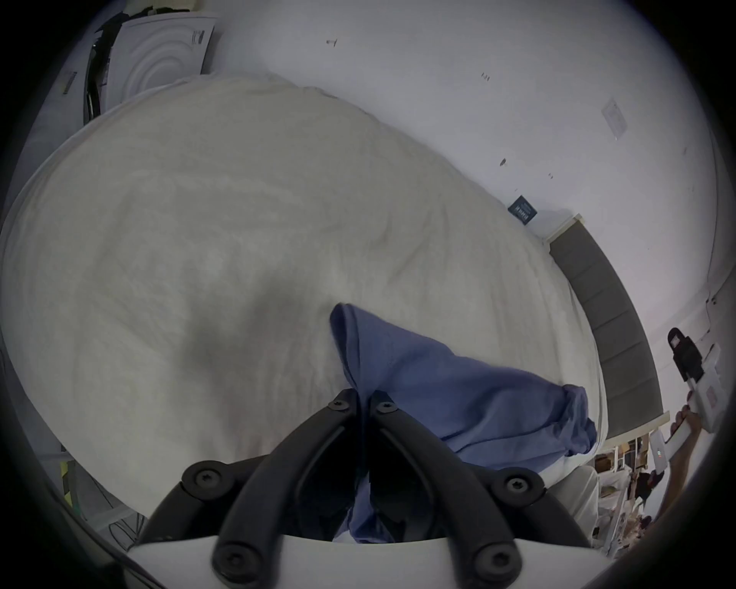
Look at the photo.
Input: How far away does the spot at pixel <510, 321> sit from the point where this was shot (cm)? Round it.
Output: 34 centimetres
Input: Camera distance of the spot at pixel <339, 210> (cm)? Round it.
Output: 26 centimetres
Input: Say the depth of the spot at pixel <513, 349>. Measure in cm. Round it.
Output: 31 centimetres
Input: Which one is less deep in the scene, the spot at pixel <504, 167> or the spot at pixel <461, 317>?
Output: the spot at pixel <461, 317>
